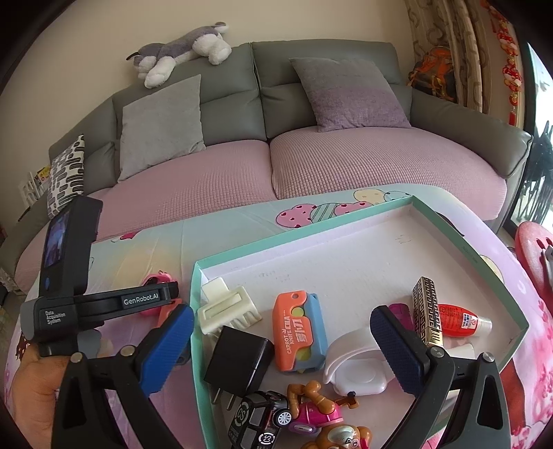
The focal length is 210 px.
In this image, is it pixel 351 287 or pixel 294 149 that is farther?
pixel 294 149

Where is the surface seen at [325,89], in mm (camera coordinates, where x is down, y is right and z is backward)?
(-562, 163, -614)

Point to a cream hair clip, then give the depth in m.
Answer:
(228, 311), 0.167 m

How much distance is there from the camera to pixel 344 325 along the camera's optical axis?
0.171 meters

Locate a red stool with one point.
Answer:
[534,249]

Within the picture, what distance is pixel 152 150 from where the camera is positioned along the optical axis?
64.2 centimetres

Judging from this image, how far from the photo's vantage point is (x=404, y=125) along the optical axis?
25.48 inches

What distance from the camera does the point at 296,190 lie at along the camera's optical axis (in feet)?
1.383

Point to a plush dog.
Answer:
(183, 48)

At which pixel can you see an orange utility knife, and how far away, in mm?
(299, 328), 158 mm

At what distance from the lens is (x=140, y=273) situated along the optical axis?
26.2cm

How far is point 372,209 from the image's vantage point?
0.241 metres

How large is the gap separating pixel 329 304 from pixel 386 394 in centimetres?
9.9

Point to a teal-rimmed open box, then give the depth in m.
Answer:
(346, 221), 0.241 m

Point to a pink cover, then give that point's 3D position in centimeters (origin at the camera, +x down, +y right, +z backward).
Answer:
(311, 159), at (-19.8, 7.3, -46.7)

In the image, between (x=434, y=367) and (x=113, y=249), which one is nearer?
(x=434, y=367)

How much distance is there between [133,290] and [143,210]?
386 millimetres

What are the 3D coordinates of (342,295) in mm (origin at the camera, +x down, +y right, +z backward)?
(49, 60, -194)

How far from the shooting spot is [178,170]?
0.565 metres

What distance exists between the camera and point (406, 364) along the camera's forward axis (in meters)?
0.066

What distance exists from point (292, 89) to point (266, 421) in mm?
980

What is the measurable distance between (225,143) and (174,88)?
1.198ft

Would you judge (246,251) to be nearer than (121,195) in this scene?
Yes
